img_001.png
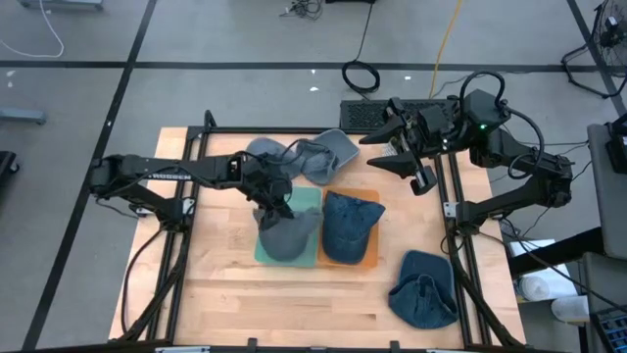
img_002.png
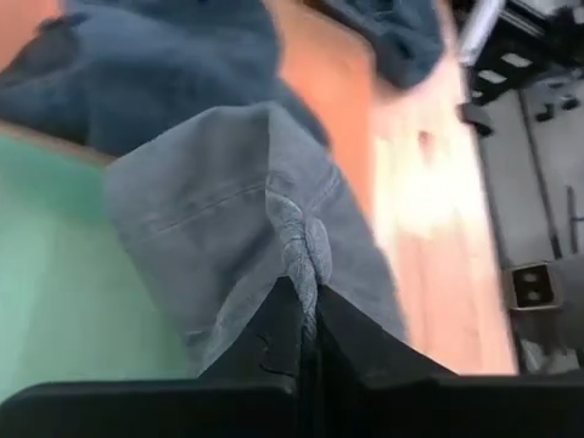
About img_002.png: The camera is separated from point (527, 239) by 2.063 meters.
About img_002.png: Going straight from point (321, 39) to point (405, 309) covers 0.278 meters.
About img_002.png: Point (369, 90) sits 0.426 meters from the camera.
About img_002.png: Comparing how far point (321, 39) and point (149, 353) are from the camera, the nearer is point (149, 353).
